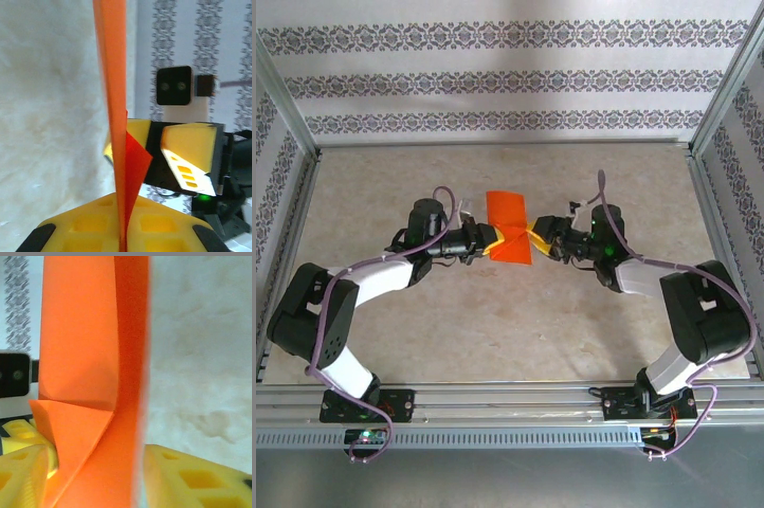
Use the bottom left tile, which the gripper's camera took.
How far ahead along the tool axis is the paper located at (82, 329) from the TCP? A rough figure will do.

Roughly 2 inches ahead of the tips.

